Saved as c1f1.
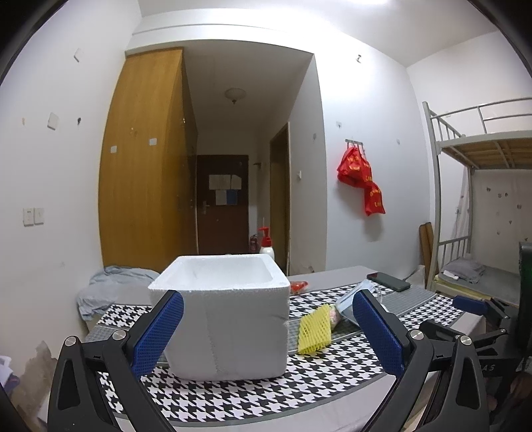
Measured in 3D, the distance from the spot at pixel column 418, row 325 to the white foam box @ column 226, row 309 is sixteen inches.
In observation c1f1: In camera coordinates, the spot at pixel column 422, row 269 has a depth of seventy-one inches.
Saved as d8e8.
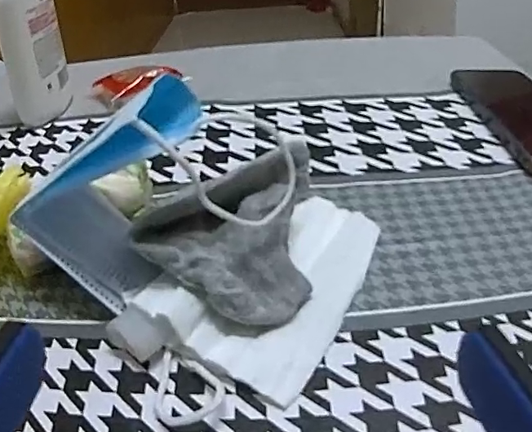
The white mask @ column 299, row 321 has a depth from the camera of eight inches.
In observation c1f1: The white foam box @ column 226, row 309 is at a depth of nine inches.
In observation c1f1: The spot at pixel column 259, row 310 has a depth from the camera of nine inches.
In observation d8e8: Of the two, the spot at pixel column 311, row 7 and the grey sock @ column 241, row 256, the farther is the spot at pixel column 311, row 7.
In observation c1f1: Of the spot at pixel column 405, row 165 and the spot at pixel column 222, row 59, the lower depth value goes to the spot at pixel column 222, row 59.
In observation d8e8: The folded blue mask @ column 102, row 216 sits nine inches from the camera.
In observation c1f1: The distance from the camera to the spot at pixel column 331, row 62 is fifty-seven inches.
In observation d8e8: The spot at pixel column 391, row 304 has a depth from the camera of nine inches.
